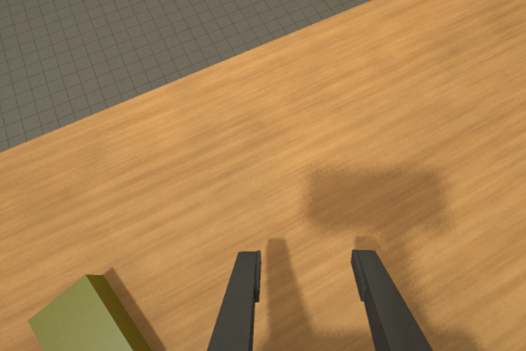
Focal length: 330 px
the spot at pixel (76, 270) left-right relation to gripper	left
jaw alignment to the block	3.5 inches to the left and 1.2 inches down
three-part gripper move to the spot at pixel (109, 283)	3.5 inches to the left, 1.4 inches down and 0.6 inches forward
